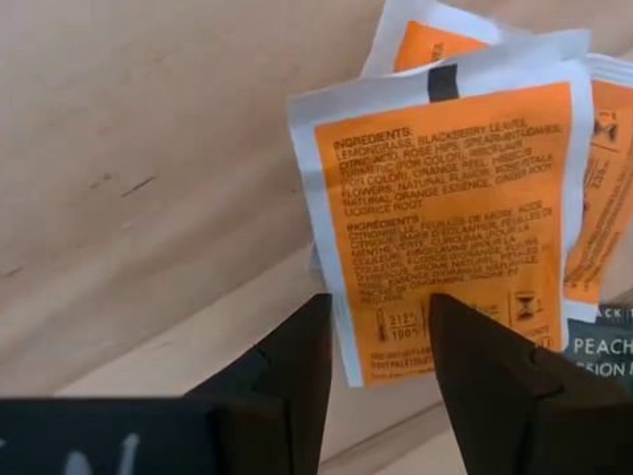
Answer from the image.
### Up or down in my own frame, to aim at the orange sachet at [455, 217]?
up

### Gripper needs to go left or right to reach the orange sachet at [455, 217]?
right

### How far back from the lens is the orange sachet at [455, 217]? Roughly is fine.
10 centimetres

